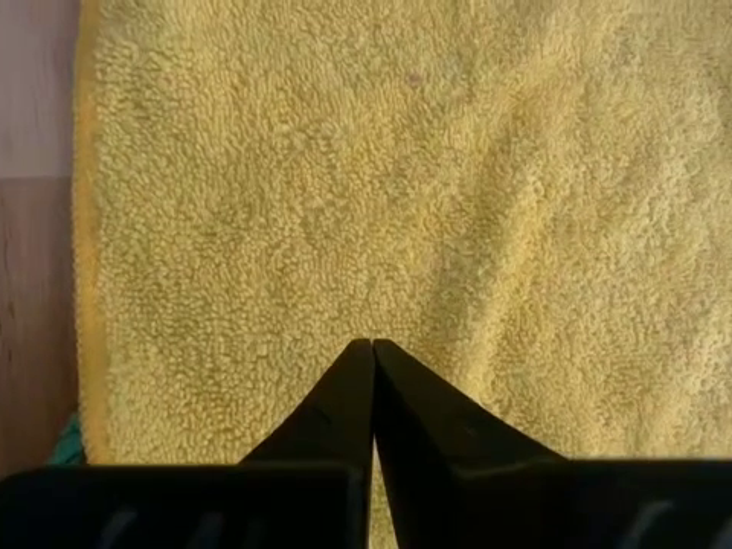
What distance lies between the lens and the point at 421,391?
79 millimetres

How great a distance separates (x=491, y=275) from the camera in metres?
0.173

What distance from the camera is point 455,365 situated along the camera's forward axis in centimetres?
16.5

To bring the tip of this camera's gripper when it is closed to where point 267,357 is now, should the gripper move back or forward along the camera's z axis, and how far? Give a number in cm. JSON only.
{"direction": "forward", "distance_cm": 3.2}

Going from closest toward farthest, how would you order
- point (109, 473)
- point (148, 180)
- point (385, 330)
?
point (109, 473)
point (148, 180)
point (385, 330)

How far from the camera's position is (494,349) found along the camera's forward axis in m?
0.171

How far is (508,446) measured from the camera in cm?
6.2

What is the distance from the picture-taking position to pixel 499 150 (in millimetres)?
180

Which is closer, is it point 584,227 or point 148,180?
point 148,180

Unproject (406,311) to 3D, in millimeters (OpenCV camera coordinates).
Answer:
(13, 12, 160)

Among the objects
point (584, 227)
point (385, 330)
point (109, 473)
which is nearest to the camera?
point (109, 473)

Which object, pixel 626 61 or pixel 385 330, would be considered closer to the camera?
pixel 385 330

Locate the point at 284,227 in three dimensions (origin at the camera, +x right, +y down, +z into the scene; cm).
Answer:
(-2.5, -1.4, 14.8)

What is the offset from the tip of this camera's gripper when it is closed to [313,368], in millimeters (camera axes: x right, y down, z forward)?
(-18, 9, 37)

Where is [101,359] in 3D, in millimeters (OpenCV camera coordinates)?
(-70, 22, 125)

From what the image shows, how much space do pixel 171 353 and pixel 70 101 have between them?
74 millimetres

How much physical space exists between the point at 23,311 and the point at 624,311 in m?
0.200

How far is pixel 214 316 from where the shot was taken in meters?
0.137

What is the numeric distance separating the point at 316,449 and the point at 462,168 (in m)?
0.133

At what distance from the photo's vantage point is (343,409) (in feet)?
0.236

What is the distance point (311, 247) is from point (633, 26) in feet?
0.551

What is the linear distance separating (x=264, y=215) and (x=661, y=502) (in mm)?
125

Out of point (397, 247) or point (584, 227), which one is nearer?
point (397, 247)

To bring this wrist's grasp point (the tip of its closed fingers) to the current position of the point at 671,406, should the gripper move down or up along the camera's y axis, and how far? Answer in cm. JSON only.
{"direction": "down", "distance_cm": 3.2}

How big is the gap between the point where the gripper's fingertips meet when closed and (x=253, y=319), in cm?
4.7

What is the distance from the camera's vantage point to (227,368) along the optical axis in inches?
5.41

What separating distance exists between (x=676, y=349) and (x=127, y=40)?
0.731 feet
